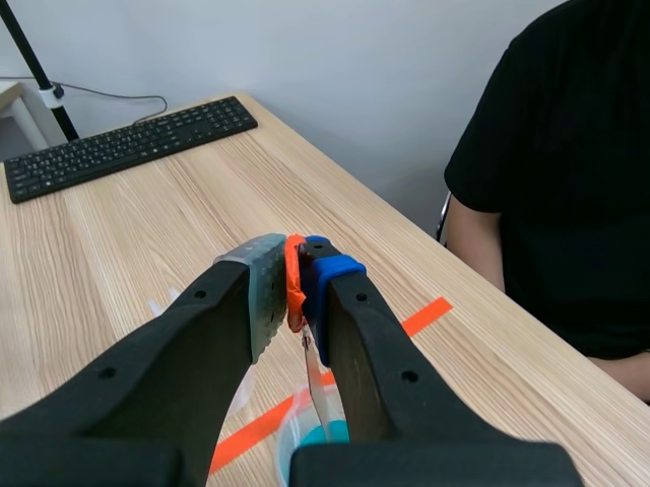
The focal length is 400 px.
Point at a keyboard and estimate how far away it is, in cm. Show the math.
Location: (123, 147)
Edges: (7, 183), (245, 108)
Size in the image = √((245 - 7)² + (183 - 108)²) = 250 px
Physical size ≈ 41.6 cm
Depth = focal length × physical size / size in the image = 400 × 41.6 / 250 = 66.6 cm
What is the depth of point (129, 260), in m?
0.52
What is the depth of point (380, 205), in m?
0.60
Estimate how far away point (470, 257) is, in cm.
64.4
